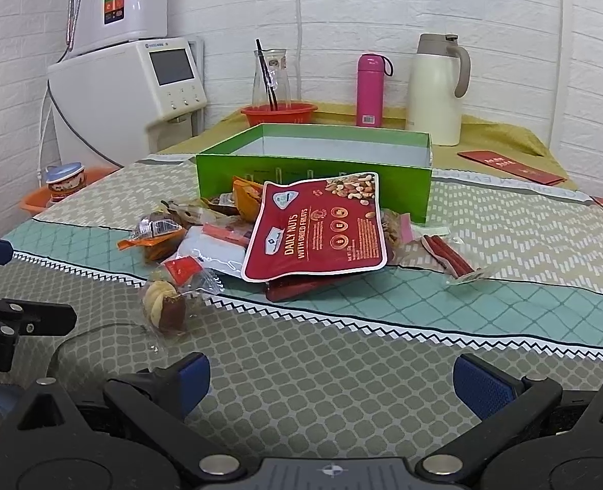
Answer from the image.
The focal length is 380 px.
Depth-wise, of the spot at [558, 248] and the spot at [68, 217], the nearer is the spot at [558, 248].
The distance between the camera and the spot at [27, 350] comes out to 24 centimeters.
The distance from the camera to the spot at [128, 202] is 51 centimeters.
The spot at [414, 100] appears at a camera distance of 80 centimeters.
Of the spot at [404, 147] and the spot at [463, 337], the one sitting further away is the spot at [404, 147].
